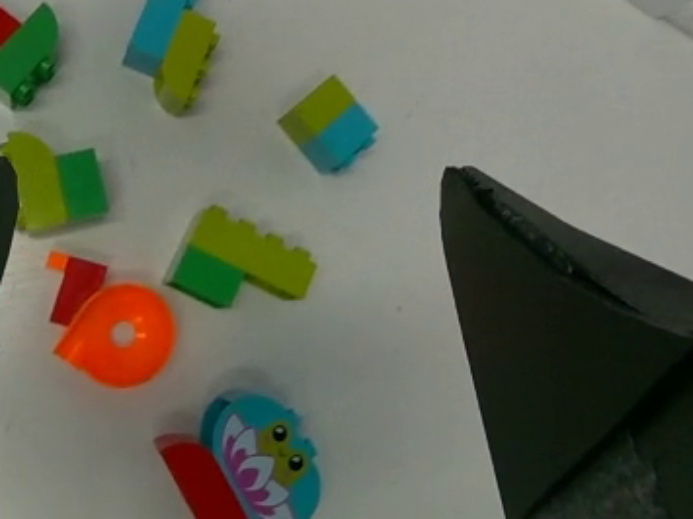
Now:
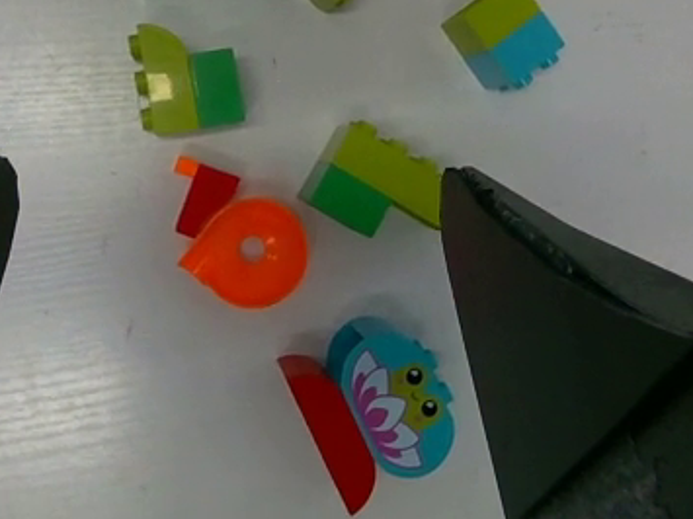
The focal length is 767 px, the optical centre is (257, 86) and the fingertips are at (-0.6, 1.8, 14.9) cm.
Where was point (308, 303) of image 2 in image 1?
[177, 381]
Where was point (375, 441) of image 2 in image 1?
[249, 502]
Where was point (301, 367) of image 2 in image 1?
[175, 440]
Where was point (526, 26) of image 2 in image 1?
[345, 114]
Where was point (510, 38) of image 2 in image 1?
[334, 124]
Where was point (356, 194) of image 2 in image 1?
[215, 271]
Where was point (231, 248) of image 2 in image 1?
[103, 333]
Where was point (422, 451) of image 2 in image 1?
[293, 506]
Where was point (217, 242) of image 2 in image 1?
[90, 328]
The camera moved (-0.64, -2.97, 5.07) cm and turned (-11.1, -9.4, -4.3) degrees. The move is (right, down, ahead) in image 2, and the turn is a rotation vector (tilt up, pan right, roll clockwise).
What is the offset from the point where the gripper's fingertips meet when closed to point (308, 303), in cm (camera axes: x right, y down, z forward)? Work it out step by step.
Match in image 1: (177, 381)
Lens distortion: small
With the camera's turn undone = (177, 381) rotated by (11.1, 9.4, 4.3) degrees = (289, 217)
Parallax in y = 217 − 303 = -86 px
Pixels from centre = 217 − 86 = 131 px
Depth = (focal length × move down − pixels from centre × move ahead) ÷ parallax = (767 × (-2.97) − 131 × 5.07) ÷ (-86) = (-2277.99 − 664.17) ÷ (-86) = -2942.16 ÷ (-86) = 34.2 cm
Right of the camera = (x − centre x) × depth ÷ focal length = (308 − 257) × 34.2 ÷ 767 = 2.3 cm
Down from the camera = (y − centre y) × depth ÷ focal length = (303 − 86) × 34.2 ÷ 767 = 9.7 cm
Offset = (right, down, depth) − fingertips = (2.3, 9.7, 34.2) − (-0.6, 1.8, 14.9) = (2.9, 7.9, 19.3) cm
Between the fingers? no
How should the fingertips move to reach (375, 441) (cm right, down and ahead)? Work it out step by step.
Match in image 1: (249, 502)
Lens distortion: small
With the camera's turn undone = (249, 502) rotated by (11.1, 9.4, 4.3) degrees = (348, 331)
Parallax in y = 331 − 441 = -110 px
Pixels from centre = 331 − 86 = 245 px
Depth = (focal length × move down − pixels from centre × move ahead) ÷ parallax = (767 × (-2.97) − 245 × 5.07) ÷ (-110) = (-2277.99 − 1242.15) ÷ (-110) = -3520.14 ÷ (-110) = 32.0 cm
Right of the camera ≈ 5.0 cm
Down from the camera ≈ 15.0 cm
Offset = (right, down, depth) − fingertips = (5.0, 15.0, 32.0) − (-0.6, 1.8, 14.9) = (5.6, 13.2, 17.1) cm
Between the fingers? no
